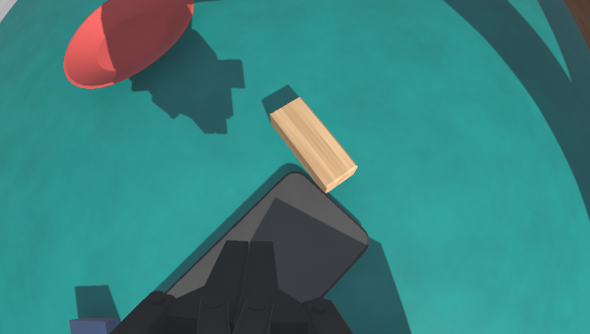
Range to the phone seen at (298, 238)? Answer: 183 millimeters.
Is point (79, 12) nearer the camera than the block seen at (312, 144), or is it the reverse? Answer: The block seen at (312, 144).
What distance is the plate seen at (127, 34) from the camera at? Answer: 256 millimeters.
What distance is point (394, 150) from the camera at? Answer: 214 millimeters.
